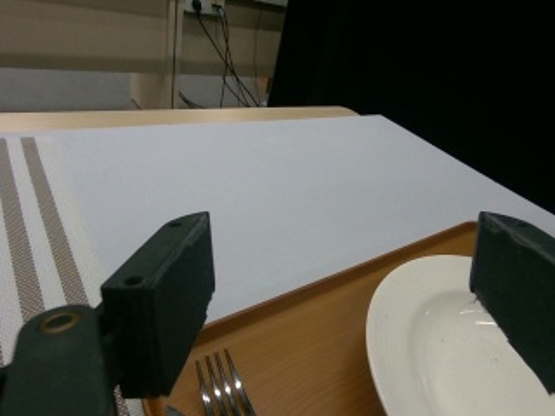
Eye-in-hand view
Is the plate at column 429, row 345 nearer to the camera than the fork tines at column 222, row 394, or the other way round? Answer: The fork tines
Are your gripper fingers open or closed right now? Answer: My gripper fingers are open, with a wide gap between them.
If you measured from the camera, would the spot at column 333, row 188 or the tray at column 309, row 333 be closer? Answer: The tray at column 309, row 333
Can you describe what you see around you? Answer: I see a table with a white surface, where a brown tray holds a white dish and a fork. A striped woven cloth or mat lies on the left, and my dark gripper fingers reach into the view. Behind the table there are some dark cables hanging near a wall.
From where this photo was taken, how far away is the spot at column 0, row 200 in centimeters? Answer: 31 centimeters
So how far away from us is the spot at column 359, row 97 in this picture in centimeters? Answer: 140 centimeters
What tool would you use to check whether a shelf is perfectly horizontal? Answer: A spirit level
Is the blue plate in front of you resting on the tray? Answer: The plate resting on the tray is white, not blue.
